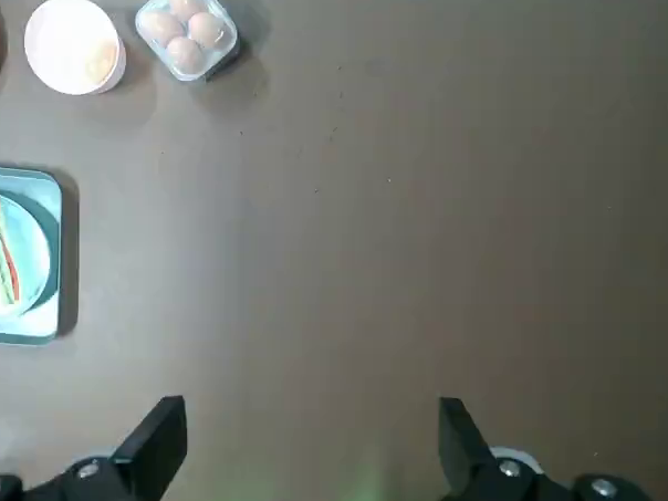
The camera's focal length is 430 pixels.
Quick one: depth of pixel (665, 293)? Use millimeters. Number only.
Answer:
625
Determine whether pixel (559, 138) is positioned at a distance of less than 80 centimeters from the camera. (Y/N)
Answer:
Y
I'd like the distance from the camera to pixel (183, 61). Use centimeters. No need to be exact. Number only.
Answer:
54
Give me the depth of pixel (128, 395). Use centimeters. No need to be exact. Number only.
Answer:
64
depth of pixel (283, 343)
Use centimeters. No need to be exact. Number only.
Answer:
63
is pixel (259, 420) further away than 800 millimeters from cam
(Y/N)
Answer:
N
